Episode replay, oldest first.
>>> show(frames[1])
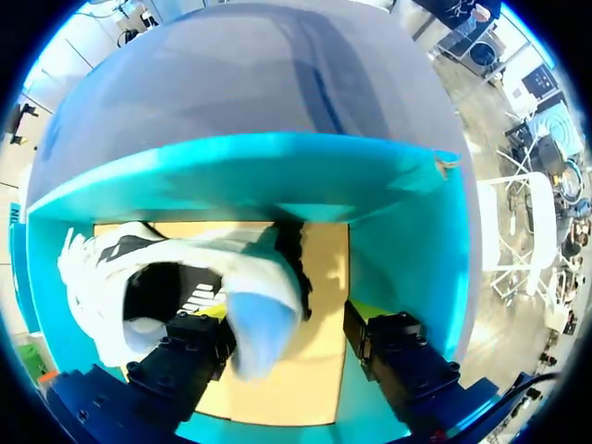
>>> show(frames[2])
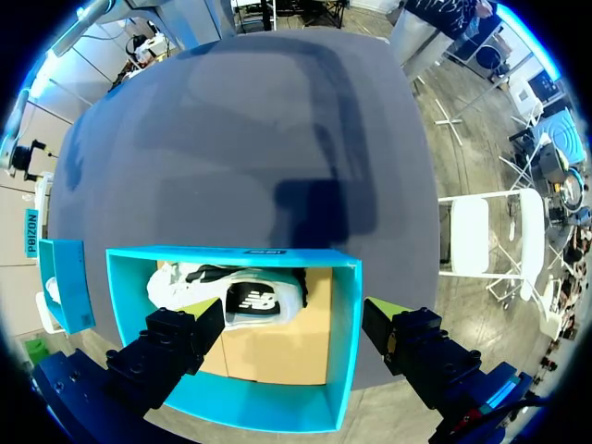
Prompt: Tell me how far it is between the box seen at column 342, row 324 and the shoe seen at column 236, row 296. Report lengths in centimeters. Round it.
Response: 17

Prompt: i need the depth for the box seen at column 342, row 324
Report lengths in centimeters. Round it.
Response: 24

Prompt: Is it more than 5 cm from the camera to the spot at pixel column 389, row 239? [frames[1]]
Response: yes

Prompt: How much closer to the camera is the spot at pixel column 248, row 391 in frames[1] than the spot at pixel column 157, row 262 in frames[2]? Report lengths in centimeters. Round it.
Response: 17

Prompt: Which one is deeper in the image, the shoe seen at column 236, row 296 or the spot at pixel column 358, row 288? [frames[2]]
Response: shoe seen at column 236, row 296

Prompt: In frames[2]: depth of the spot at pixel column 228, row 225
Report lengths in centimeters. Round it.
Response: 34

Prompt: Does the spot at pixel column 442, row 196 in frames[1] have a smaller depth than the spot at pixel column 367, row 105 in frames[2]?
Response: yes

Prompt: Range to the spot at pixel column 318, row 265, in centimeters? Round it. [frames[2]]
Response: 19

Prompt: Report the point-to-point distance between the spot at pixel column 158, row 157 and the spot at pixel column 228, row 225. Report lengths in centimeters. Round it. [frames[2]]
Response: 25

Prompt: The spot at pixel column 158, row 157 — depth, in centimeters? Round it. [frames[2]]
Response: 35

